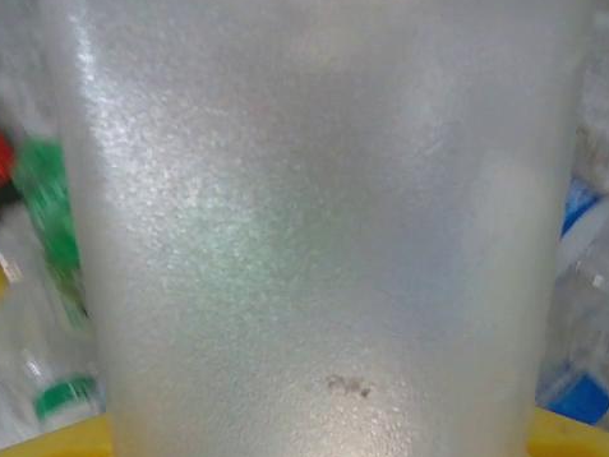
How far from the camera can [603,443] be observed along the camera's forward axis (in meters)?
0.07

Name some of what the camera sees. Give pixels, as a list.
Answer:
- frosted clear bottle (323, 216)

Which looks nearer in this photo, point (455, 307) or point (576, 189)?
point (455, 307)

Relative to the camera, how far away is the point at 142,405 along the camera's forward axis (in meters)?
0.06

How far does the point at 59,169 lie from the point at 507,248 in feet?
1.27

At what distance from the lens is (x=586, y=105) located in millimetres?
315

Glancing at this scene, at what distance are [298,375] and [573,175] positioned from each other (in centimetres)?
29.7

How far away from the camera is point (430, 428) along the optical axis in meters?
0.06

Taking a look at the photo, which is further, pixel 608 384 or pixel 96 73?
pixel 608 384

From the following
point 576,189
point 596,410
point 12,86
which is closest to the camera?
point 596,410

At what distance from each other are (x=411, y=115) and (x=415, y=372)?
0.03 meters

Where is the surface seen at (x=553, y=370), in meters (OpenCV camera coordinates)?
(0.125, 0.071, 0.246)

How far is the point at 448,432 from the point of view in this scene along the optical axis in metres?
0.06

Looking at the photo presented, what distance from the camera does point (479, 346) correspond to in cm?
6.2

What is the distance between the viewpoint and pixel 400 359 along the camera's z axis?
60 millimetres

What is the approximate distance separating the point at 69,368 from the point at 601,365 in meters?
0.35

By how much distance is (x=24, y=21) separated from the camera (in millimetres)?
581

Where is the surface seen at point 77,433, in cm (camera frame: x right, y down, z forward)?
(-3.4, 3.1, 7.4)
